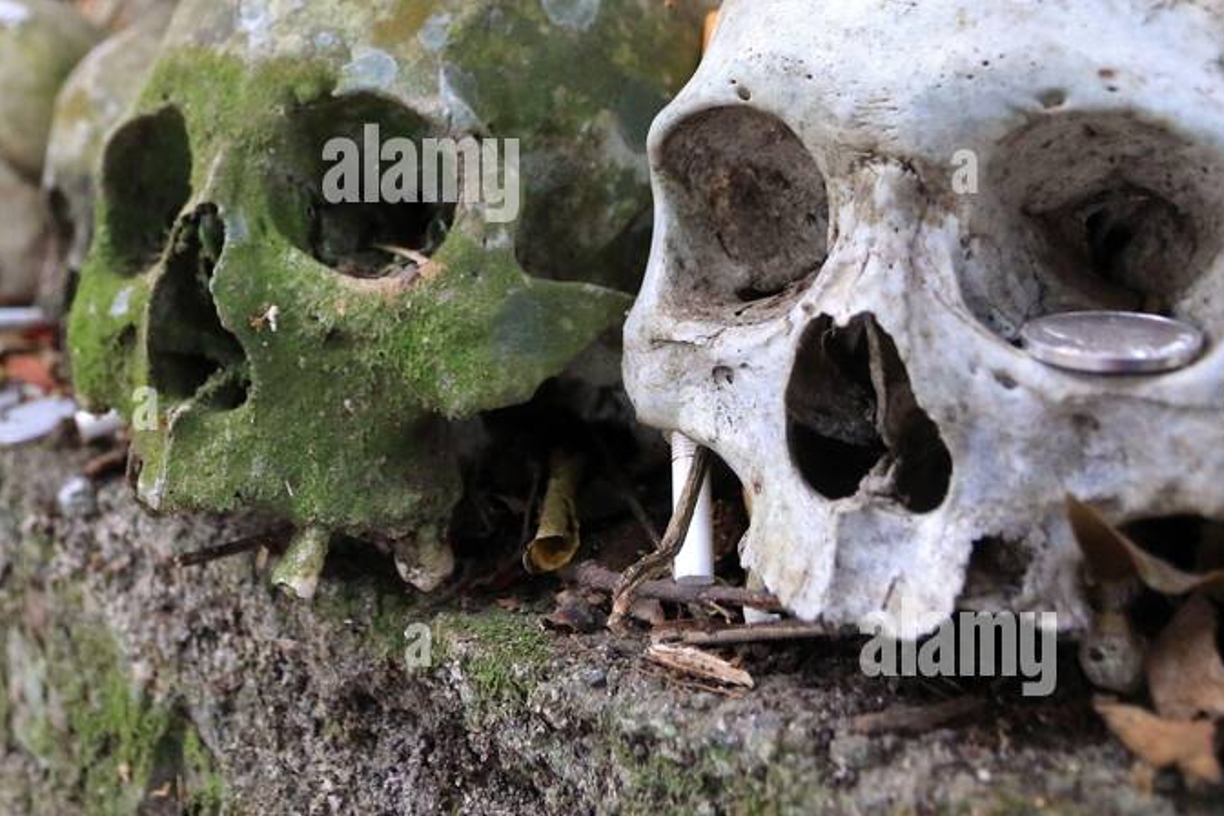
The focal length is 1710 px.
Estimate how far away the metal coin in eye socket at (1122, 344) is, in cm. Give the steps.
Edges: (1018, 342), (1204, 342)
Actual size ≈ 3.0 cm
Size in the image = 1204 - 1018 = 186 px
Distance from the camera = focal length · actual size / size in the image = 1710 · 3.0 / 186 = 27.6 cm
